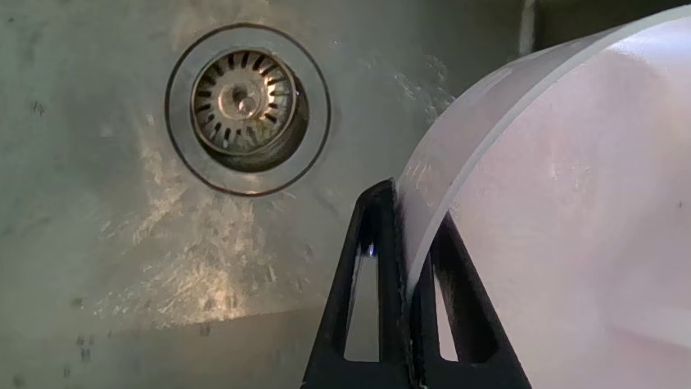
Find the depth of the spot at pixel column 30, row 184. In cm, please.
Approximately 31.7cm
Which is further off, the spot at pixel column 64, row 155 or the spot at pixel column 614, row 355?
The spot at pixel column 64, row 155
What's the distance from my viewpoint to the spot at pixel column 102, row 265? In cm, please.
Approximately 34.0cm
